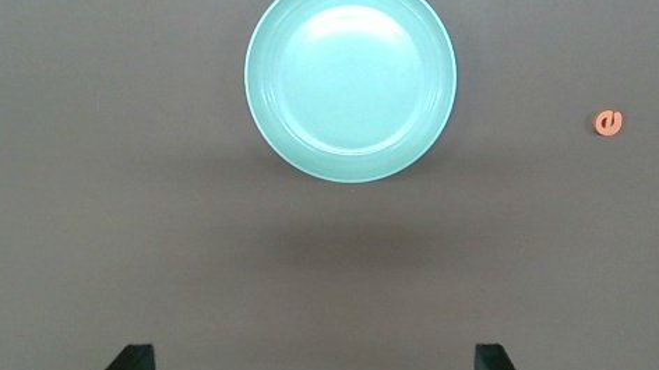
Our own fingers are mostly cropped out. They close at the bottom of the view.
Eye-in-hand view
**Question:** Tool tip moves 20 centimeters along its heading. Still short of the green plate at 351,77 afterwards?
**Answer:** Yes.

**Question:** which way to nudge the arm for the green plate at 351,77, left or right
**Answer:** I'd say right.

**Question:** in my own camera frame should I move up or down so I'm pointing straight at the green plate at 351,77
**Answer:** Go up to aim at the green plate at 351,77.

